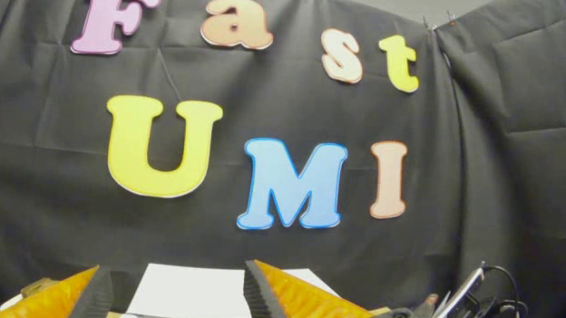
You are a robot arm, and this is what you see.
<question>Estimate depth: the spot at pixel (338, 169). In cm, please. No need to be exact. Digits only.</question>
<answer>99</answer>
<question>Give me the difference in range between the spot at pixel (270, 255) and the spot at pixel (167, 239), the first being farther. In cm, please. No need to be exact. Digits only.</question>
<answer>12</answer>
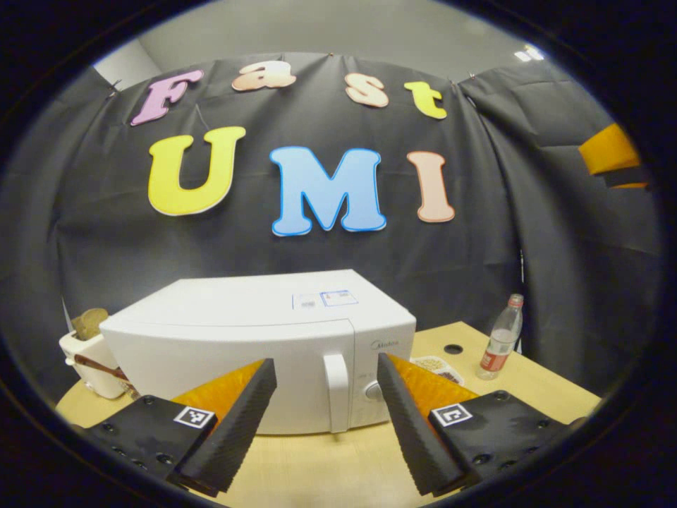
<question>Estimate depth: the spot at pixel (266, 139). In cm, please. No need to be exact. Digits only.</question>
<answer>60</answer>
